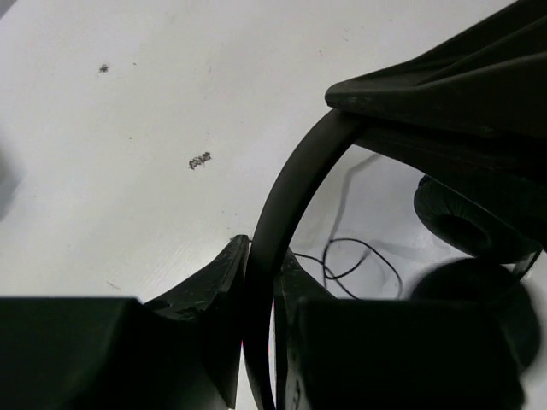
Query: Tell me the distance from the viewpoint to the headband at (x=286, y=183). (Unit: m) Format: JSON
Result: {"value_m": 0.111}
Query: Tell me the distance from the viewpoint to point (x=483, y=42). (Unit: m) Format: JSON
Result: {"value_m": 0.101}
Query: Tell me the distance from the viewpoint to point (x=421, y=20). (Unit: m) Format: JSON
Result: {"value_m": 0.436}
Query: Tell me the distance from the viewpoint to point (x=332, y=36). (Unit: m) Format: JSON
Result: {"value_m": 0.428}
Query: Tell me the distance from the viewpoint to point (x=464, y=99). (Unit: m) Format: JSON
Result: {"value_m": 0.073}
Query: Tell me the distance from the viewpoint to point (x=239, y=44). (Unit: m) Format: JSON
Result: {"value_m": 0.422}
